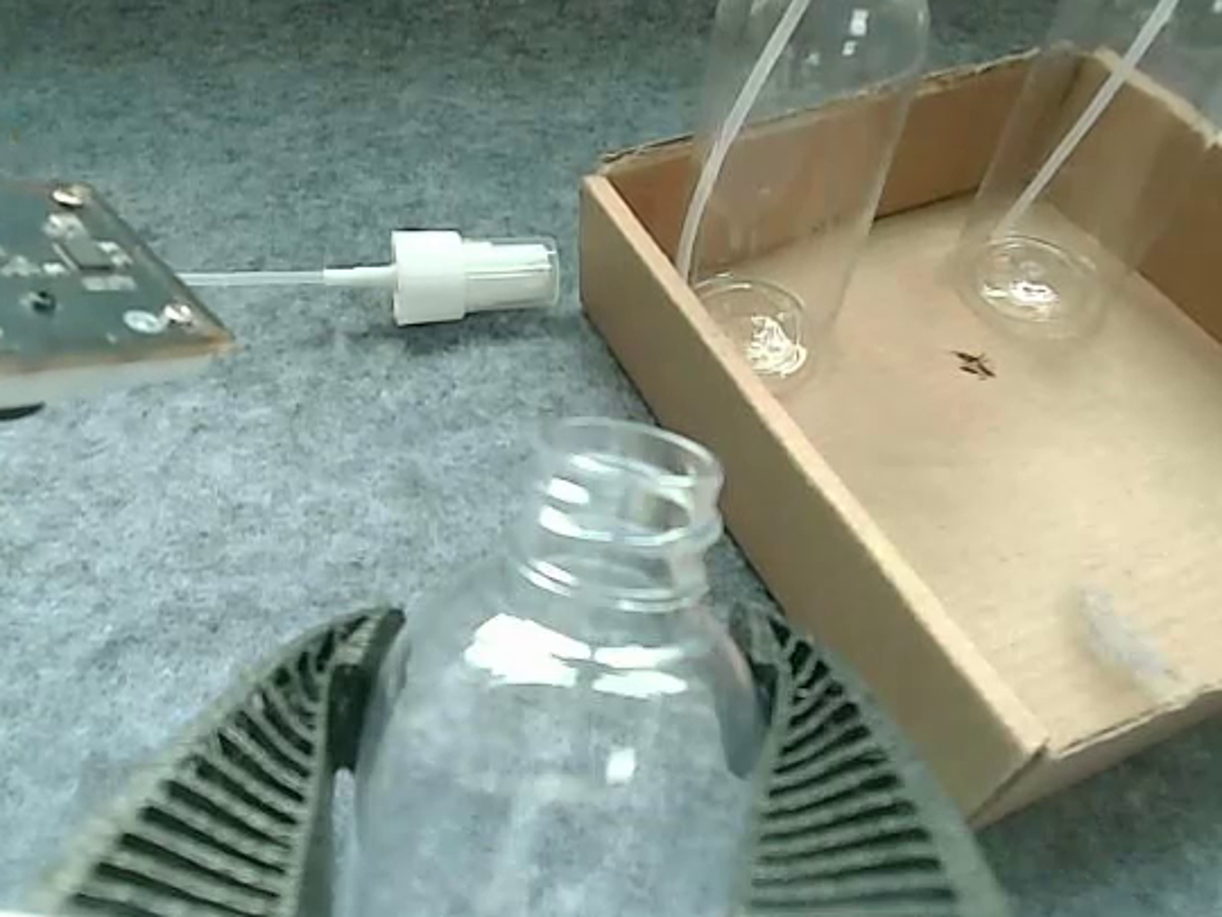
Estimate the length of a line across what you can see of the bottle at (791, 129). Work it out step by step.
True span ≈ 3.8 cm
Endpoints: (702, 115), (892, 145)
Apparent span = sqrt((892 - 702)^2 + (145 - 115)^2) = 192 px
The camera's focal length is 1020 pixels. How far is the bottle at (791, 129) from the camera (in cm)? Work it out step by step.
Distance = focal length * true span / apparent span = 1020 * 3.8 / 192 = 20.2 cm
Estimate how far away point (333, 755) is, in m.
0.101
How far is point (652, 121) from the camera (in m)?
0.323
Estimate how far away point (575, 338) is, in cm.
26.2
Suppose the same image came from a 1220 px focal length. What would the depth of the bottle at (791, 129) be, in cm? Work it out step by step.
Distance = focal length * true span / apparent span = 1220 * 3.8 / 192 = 24.1 cm
